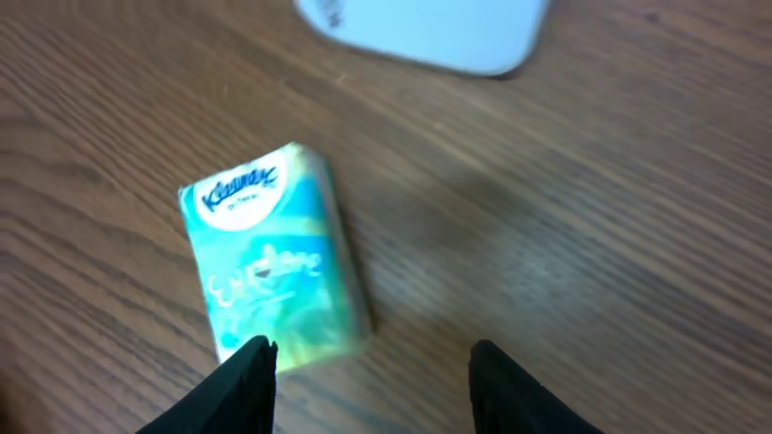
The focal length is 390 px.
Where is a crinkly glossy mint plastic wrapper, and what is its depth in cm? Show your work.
Location: (282, 291)
Edges: (245, 165), (301, 366)
Size in the image = √((301 − 245)² + (366 − 165)²) = 209 px
Actual size ≈ 7.2 cm
Distance from the camera = focal length × actual size ÷ size in the image = 390 × 7.2 ÷ 209 = 13.4 cm
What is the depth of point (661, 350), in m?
0.130
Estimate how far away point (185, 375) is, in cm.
15.8
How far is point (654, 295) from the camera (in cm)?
13.2
